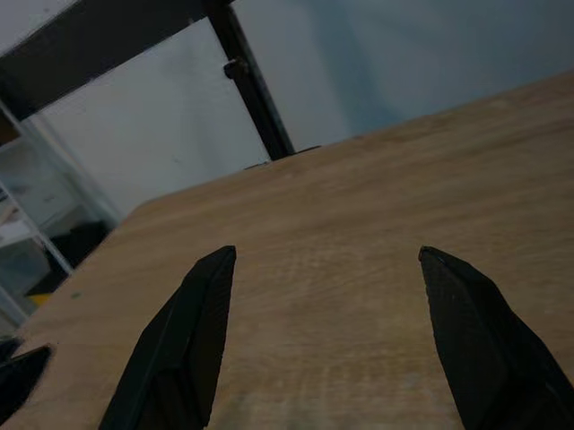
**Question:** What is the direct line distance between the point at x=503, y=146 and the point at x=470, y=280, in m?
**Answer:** Looks like 0.341 metres.

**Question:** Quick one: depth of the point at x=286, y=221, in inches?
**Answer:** Estimated at 16.7 inches.

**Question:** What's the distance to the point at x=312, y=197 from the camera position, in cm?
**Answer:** Roughly 44.7 centimetres from the viewpoint.

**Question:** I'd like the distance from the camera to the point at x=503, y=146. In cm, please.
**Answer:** Estimated at 36.3 centimetres.

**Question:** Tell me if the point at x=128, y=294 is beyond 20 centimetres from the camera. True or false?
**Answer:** true

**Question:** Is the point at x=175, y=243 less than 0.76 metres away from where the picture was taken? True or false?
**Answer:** true

